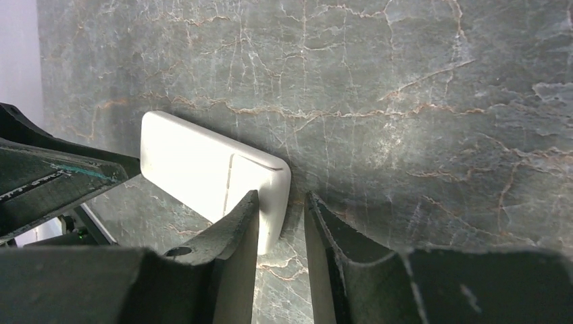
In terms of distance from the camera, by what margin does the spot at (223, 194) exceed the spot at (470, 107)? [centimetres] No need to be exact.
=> 7 cm
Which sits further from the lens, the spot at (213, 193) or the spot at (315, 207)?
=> The spot at (213, 193)
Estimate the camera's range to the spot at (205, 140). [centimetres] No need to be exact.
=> 18 cm
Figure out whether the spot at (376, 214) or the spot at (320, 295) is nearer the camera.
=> The spot at (320, 295)
